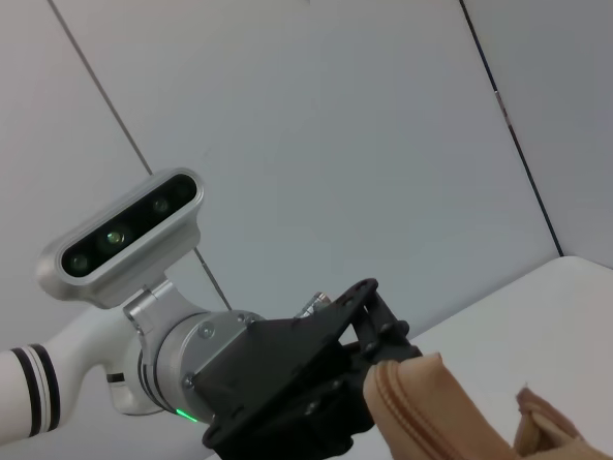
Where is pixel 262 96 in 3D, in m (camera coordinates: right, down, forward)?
(-0.049, -0.148, 0.697)

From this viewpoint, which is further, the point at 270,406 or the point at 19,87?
the point at 19,87

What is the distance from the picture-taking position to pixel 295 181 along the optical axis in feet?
2.376

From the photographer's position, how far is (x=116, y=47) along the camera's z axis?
65.9 cm

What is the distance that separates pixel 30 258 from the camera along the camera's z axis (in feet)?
2.246

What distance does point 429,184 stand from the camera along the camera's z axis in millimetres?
757

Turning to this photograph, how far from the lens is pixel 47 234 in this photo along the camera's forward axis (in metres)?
0.683

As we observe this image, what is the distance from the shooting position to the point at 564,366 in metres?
0.597

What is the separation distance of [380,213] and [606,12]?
0.324 meters

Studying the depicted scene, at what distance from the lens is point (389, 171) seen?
74.4cm

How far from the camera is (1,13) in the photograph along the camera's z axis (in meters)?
0.633

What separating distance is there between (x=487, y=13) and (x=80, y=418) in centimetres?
64.9

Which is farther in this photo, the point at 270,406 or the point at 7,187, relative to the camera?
the point at 7,187

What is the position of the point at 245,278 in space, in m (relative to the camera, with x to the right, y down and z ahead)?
(-0.072, 0.057, 0.737)

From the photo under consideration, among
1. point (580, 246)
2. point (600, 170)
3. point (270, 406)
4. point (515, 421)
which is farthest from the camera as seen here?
point (580, 246)

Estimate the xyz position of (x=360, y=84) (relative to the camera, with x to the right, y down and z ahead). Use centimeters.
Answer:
(6.2, -16.7, 71.6)

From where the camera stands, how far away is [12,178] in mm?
665

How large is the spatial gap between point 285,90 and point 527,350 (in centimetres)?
38.1

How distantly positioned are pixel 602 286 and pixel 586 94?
216mm

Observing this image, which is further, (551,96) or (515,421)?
(551,96)

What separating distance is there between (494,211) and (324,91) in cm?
26.1

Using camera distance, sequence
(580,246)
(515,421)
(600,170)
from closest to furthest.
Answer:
(515,421), (600,170), (580,246)

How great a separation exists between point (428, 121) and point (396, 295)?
0.708 feet
